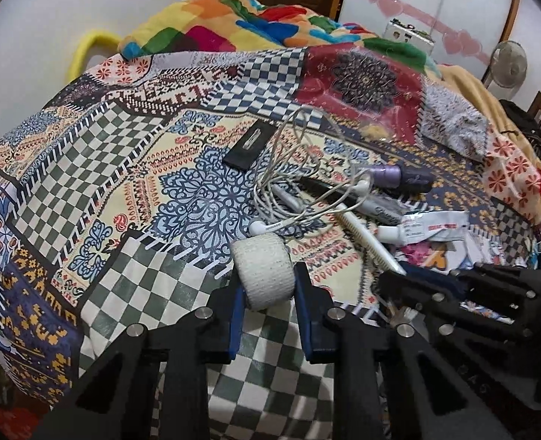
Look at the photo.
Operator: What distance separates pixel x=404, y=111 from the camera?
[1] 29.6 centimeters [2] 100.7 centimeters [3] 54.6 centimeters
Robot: 1
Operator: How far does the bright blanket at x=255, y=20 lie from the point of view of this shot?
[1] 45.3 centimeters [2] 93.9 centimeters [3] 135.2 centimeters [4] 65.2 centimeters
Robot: 1
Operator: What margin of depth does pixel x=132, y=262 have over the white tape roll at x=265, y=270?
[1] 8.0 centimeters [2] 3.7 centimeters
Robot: 2
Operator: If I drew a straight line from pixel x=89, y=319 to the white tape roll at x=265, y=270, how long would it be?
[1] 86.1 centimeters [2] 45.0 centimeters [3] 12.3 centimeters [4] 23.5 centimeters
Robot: 3
